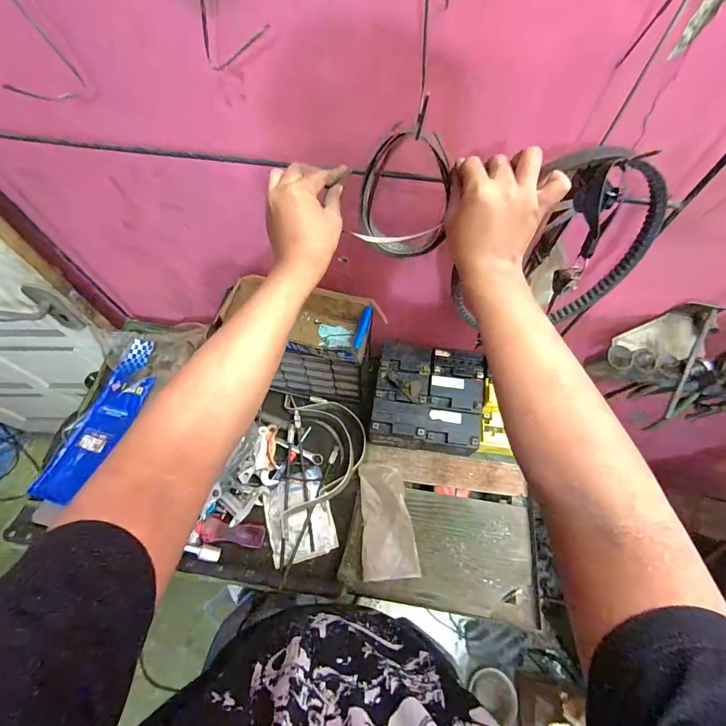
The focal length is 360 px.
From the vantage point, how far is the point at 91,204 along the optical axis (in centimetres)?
74.4

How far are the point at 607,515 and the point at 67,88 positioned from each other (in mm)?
721

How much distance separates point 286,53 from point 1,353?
1.161 m

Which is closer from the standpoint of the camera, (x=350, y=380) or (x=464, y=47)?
(x=464, y=47)

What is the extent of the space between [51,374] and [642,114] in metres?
1.491

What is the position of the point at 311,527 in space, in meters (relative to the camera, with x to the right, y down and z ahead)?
(-0.099, 0.319, 0.702)

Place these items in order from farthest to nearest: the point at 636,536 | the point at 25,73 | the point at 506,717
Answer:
the point at 506,717
the point at 25,73
the point at 636,536

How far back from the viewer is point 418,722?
0.846ft

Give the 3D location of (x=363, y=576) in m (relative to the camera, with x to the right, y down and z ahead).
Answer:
(0.002, 0.393, 0.665)

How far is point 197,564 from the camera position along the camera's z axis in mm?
656

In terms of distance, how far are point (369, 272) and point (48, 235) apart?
0.627m

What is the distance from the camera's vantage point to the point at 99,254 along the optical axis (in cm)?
81.2

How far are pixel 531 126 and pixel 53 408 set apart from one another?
5.859 feet

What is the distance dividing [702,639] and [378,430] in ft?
1.779

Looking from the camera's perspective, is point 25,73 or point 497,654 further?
point 497,654

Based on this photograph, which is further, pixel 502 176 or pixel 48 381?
pixel 48 381

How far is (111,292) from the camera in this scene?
870 mm

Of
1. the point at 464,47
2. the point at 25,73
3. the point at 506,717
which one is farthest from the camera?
the point at 506,717

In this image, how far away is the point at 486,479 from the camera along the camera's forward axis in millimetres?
761

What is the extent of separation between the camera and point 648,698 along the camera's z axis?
7.57 inches

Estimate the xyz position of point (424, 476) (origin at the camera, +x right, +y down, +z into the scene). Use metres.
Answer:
(0.130, 0.240, 0.769)

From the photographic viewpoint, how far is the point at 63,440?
2.499 ft

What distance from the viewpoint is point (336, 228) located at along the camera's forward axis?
1.326ft
